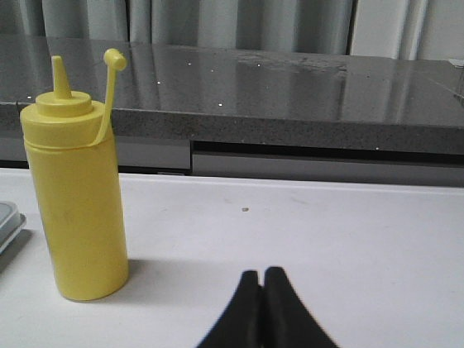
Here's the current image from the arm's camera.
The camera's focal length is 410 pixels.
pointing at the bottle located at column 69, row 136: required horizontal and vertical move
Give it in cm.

left: 14.2 centimetres, up: 0.3 centimetres

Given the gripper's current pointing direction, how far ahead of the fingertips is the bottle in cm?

18.8 centimetres

